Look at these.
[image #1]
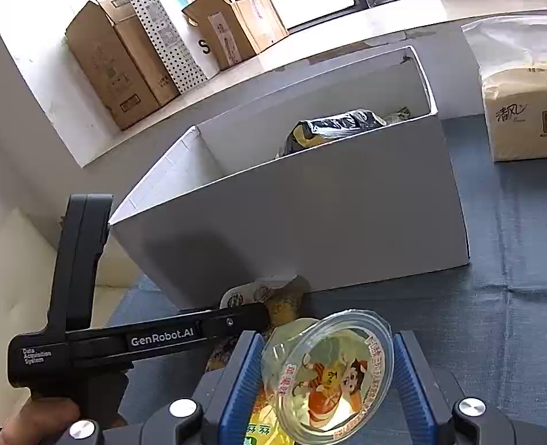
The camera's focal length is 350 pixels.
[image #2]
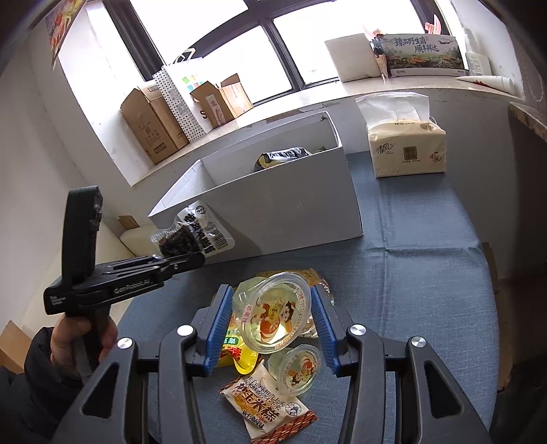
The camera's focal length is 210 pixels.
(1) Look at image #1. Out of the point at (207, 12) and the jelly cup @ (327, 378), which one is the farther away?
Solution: The point at (207, 12)
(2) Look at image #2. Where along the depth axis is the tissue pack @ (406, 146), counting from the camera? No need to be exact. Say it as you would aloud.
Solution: Two hundred fifty-one millimetres
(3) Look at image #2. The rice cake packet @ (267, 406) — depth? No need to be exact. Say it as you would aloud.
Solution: One hundred thirty-one millimetres
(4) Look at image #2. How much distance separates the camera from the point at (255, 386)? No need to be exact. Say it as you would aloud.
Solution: One hundred forty-eight millimetres
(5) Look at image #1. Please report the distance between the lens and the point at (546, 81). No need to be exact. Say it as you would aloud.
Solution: Two hundred twenty-four millimetres
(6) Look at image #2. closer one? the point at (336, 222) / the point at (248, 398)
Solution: The point at (248, 398)
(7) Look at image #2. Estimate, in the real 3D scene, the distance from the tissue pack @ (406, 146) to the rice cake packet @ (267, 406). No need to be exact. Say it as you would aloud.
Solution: Three hundred sixty-nine millimetres
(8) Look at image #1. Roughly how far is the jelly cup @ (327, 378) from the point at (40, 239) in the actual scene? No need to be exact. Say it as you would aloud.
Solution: One thousand four hundred nine millimetres
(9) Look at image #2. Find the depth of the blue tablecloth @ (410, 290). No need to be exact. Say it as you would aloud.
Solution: One hundred sixty-seven millimetres
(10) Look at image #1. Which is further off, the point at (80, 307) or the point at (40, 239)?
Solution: The point at (40, 239)
